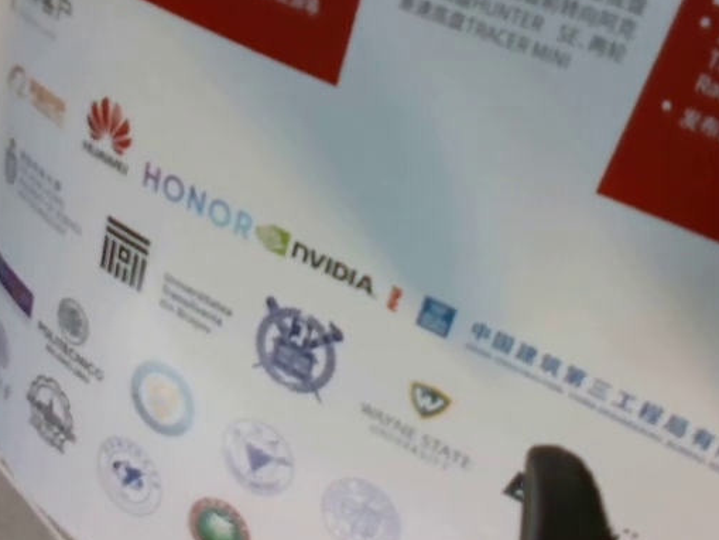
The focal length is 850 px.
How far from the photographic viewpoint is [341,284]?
14.9 cm

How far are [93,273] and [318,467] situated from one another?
6.3 centimetres

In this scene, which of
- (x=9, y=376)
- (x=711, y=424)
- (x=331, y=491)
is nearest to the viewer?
(x=711, y=424)

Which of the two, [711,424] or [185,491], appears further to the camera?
[185,491]

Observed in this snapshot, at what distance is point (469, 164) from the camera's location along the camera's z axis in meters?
0.133

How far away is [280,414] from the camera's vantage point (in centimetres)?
16.3

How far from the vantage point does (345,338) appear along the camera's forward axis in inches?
5.96

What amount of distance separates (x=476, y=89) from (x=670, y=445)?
61mm

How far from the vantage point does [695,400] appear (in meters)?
0.127

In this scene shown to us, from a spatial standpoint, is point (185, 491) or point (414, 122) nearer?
point (414, 122)

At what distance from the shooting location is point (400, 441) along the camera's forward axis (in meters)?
0.151

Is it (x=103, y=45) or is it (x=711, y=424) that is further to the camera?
(x=103, y=45)

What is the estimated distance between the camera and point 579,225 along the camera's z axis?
0.128 metres

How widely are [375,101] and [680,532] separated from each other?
3.25 inches

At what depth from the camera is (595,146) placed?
124 mm

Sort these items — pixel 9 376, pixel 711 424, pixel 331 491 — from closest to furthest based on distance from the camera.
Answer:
1. pixel 711 424
2. pixel 331 491
3. pixel 9 376

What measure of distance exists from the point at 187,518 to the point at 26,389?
5.3 centimetres

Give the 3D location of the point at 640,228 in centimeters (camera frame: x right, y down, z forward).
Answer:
(4.1, -0.6, 12.4)

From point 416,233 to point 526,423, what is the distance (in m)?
0.036

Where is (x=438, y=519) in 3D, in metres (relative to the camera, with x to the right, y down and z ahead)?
(0.014, 0.044, 0.152)

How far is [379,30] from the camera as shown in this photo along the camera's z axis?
0.134 meters

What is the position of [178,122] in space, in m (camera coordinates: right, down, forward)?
(-0.033, -0.027, 0.159)
